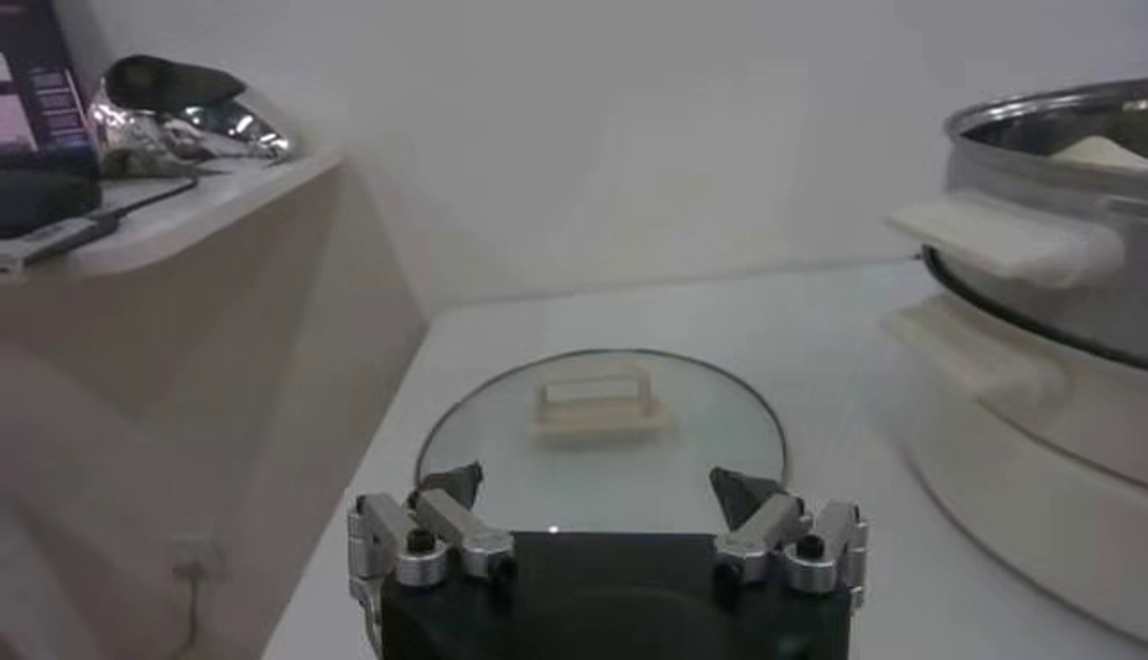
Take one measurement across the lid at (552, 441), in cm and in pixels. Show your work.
True span: about 28.2 cm
Edge pixels: (427, 441), (782, 441)
Span in pixels = 782 - 427 = 355 px
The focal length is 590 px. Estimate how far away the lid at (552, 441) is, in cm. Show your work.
Distance from the camera = focal length * true span / span in pixels = 590 * 28.2 / 355 = 46.9 cm
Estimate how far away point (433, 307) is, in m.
0.737
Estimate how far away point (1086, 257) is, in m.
0.225
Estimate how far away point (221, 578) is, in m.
0.969
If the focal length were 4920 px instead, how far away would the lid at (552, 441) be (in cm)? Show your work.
Distance from the camera = focal length * true span / span in pixels = 4920 * 28.2 / 355 = 390.8 cm
